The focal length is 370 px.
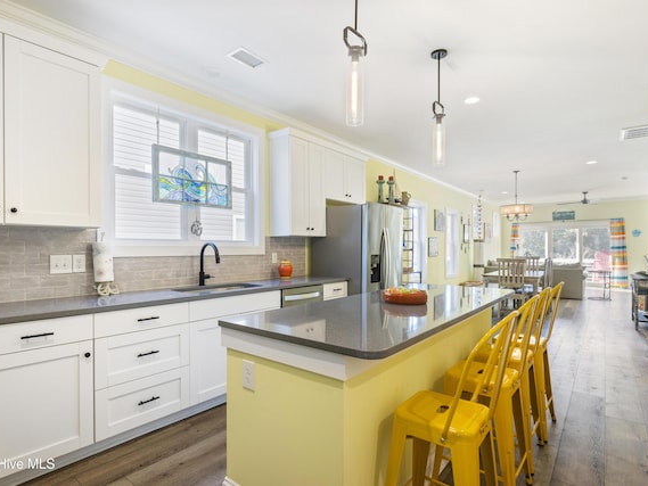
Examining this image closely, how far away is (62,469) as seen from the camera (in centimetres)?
199

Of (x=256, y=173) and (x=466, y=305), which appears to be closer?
(x=466, y=305)

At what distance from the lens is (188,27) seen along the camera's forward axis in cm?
238

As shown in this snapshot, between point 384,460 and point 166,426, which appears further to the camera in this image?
point 166,426

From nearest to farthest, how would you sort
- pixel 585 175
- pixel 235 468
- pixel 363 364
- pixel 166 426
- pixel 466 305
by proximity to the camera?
1. pixel 363 364
2. pixel 235 468
3. pixel 466 305
4. pixel 166 426
5. pixel 585 175

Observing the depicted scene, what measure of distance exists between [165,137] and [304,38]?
4.67 feet

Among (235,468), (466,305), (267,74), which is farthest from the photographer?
(267,74)

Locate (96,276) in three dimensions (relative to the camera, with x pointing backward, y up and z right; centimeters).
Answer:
(-244, -22, -155)

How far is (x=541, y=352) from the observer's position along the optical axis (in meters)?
2.44

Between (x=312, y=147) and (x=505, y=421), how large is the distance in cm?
314

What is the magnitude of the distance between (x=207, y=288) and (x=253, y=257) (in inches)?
27.3

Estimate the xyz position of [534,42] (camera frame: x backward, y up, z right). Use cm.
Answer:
(-256, 138, 145)

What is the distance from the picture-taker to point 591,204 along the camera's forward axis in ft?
36.4

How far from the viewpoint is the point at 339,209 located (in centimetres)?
427

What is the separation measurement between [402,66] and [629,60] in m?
1.71

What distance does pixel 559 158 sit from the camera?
5873 mm

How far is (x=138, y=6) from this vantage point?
85.6 inches

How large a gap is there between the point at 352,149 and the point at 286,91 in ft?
6.16

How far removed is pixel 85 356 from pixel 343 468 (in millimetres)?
1586

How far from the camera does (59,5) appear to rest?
216 cm

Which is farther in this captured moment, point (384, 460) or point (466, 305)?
point (466, 305)

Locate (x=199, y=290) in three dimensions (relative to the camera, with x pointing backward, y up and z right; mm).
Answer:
(-3058, -404, -1049)

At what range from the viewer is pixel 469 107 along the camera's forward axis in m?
3.71
